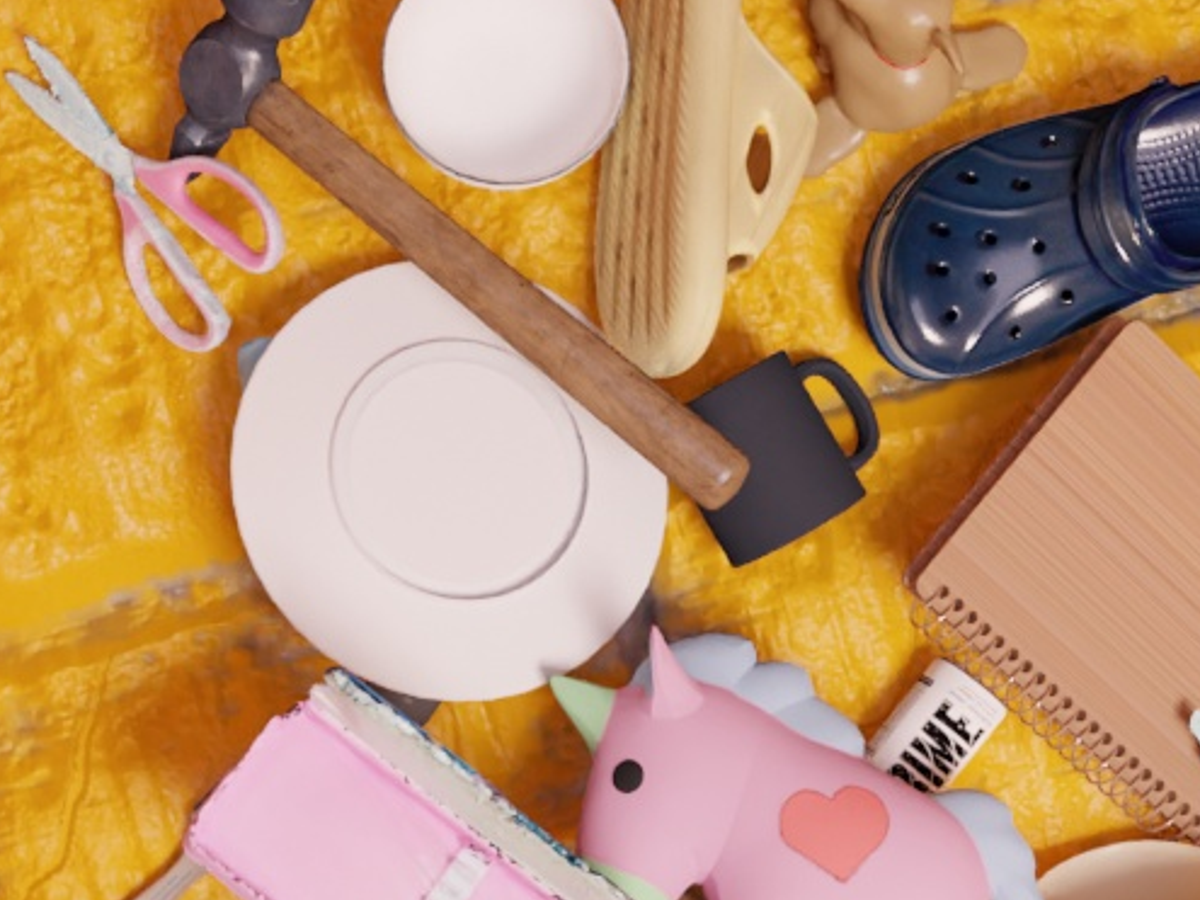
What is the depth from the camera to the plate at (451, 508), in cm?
102.3
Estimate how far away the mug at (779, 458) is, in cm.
103.7
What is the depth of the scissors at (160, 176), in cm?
104.9
